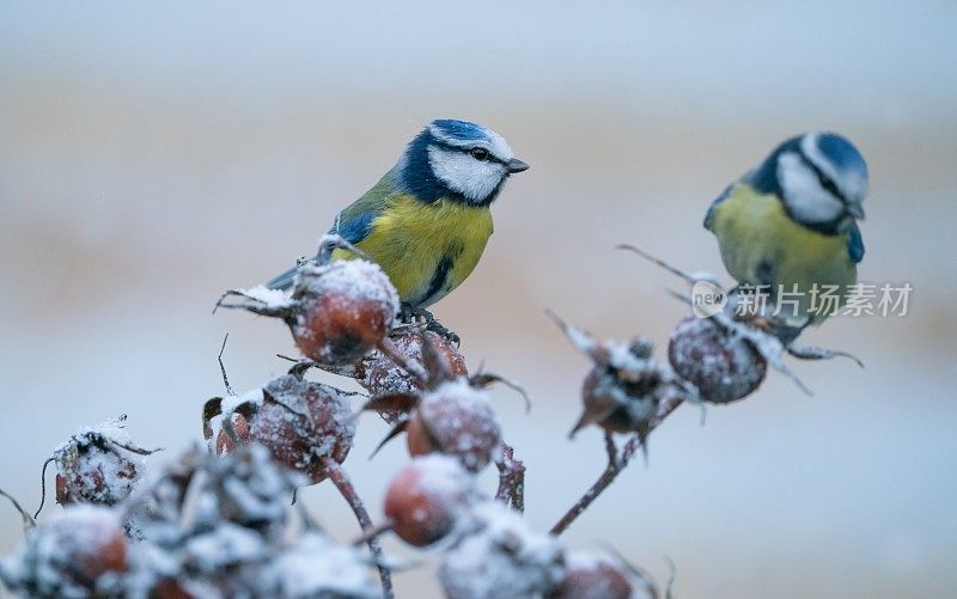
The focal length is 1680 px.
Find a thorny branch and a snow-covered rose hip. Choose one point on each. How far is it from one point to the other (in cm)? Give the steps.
Thorny branch: at (611, 468), depth ≈ 45.6 cm
Snow-covered rose hip: at (329, 310), depth ≈ 46.6 cm
Gap across the image ≈ 8.8 cm
Depth gap = 46.6 - 45.6 = 1.0 cm
Straight-line distance = sqrt(gap across the image^2 + depth gap^2) = sqrt(8.8^2 + 1.0^2) = 8.9 cm
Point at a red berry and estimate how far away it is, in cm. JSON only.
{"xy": [288, 423], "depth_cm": 47.9}
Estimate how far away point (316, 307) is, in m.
0.469
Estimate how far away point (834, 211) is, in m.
0.585
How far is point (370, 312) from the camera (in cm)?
46.8
